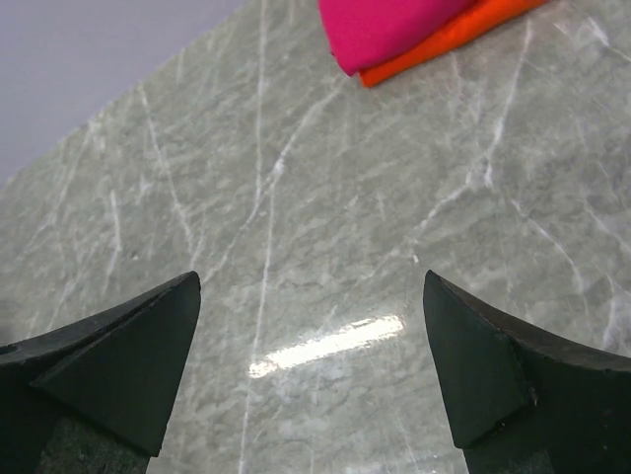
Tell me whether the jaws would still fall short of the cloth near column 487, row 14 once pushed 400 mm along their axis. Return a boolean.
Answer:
False
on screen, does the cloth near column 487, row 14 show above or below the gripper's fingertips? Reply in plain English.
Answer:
The cloth near column 487, row 14 appears above the gripper's fingertips in the photo.
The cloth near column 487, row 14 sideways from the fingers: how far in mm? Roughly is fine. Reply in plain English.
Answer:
146 mm to the right or so.
